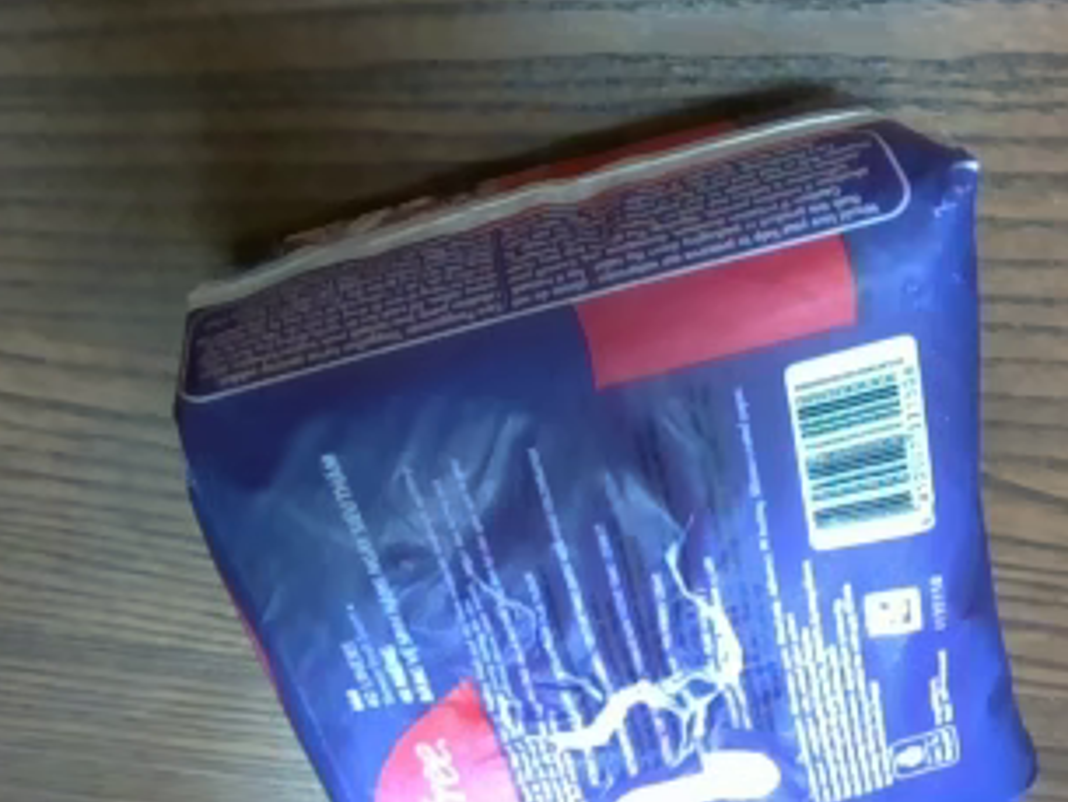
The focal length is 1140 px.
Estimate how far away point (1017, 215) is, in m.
0.21
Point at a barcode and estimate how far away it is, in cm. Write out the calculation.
Location: (856, 390)
Opposite edges: (795, 452), (927, 434)
Apparent size = sqrt((927 - 795)**2 + (452 - 434)**2) = 133 px
Actual size ~ 1.9 cm
Depth = focal length * actual size / apparent size = 1140 * 1.9 / 133 = 16.3 cm
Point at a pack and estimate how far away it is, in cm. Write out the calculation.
Location: (576, 404)
Opposite edges: (234, 603), (978, 446)
Apparent size = sqrt((978 - 234)**2 + (603 - 446)**2) = 760 px
Actual size ~ 11.5 cm
Depth = focal length * actual size / apparent size = 1140 * 11.5 / 760 = 17.2 cm
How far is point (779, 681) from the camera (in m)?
0.18
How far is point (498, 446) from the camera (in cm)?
16.3
